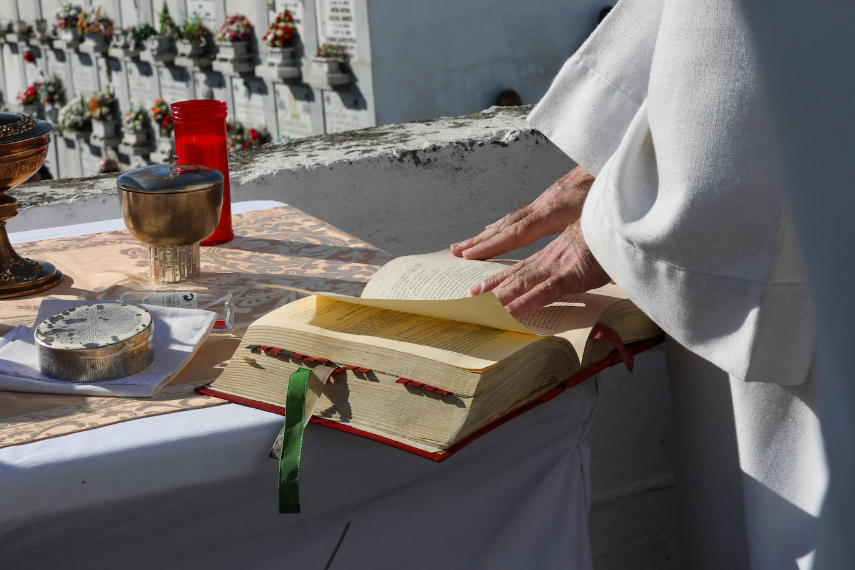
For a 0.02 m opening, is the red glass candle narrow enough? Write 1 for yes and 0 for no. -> 0
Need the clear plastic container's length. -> 0.12 m
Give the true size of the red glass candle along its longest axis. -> 0.18 m
